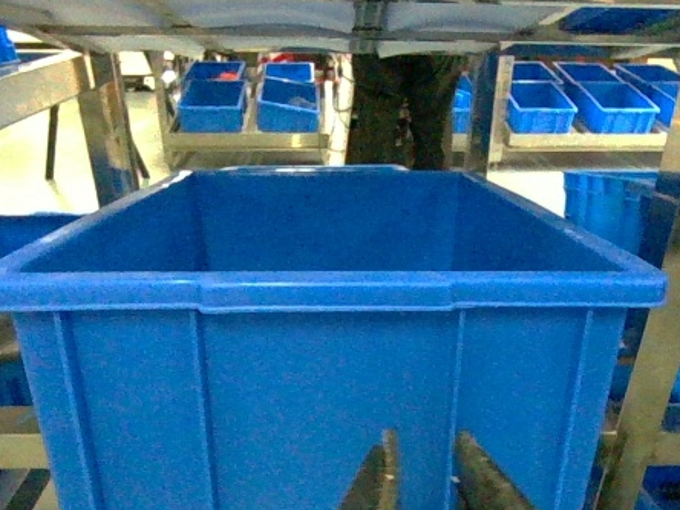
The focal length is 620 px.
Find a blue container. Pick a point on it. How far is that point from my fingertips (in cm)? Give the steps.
Where the fingertips would meet: at (420, 472), depth ≈ 10.0 cm
Blue container: at (325, 365), depth ≈ 31.6 cm
Ahead = object depth - fingertip depth = 31.6 - 10.0 = 21.6 cm
Right of the fingertips ≈ -3.0 cm
Down from the fingertips ≈ -0.6 cm
Distance = √(ahead² + right² + down²) = √(21.6² + (-3.0)² + (-0.6)²) = 21.8 cm
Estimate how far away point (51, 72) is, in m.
0.882
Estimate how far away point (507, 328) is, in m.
0.314
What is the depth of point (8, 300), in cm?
28.9
